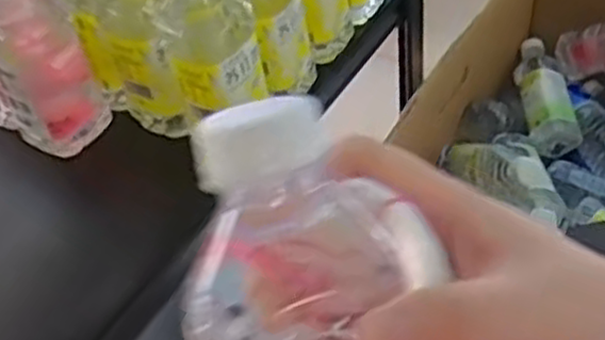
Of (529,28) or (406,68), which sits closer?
(406,68)

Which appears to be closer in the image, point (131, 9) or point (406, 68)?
point (131, 9)

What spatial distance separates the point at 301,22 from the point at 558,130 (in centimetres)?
47.3

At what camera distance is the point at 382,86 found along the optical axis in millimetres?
1421

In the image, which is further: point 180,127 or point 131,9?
point 180,127

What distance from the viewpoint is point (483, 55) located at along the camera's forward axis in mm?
1076

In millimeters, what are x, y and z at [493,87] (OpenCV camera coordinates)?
(278, -119, 1108)

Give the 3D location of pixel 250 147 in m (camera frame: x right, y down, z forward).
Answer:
(-0.012, -0.006, 0.195)

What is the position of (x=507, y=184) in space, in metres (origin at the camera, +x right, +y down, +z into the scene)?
(0.223, 0.017, 0.832)

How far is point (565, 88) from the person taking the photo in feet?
3.184

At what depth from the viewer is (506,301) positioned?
201 mm

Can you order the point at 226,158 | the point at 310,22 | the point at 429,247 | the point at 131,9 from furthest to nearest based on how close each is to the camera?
the point at 310,22 > the point at 131,9 > the point at 429,247 > the point at 226,158

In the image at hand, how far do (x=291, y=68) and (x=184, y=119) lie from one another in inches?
3.59

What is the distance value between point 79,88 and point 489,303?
0.476m

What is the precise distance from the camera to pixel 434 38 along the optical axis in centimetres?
204.6

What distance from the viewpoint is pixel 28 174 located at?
2.255ft

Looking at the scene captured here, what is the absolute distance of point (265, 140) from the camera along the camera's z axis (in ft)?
0.637

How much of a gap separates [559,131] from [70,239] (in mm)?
585

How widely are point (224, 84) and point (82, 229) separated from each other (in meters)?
0.216

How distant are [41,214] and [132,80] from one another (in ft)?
0.518

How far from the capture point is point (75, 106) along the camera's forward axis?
0.620m

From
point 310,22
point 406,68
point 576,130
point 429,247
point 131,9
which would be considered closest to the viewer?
point 429,247

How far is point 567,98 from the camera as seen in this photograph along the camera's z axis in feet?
3.177
